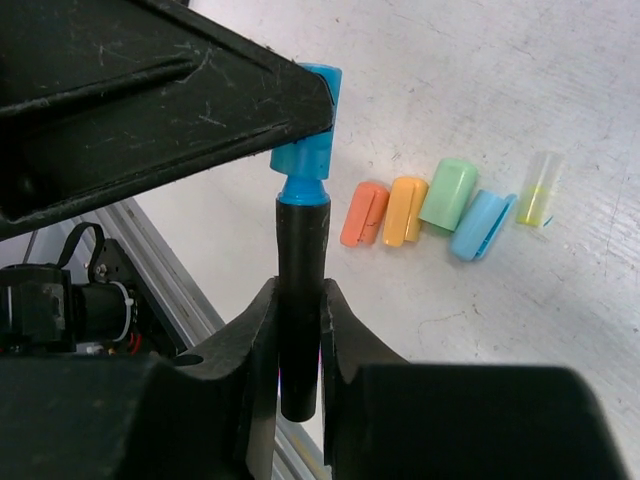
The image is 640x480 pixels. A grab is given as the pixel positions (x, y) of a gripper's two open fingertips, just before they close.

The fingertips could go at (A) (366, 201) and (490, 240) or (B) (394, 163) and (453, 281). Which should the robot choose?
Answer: B

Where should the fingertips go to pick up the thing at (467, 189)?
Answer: [[440, 266], [462, 145]]

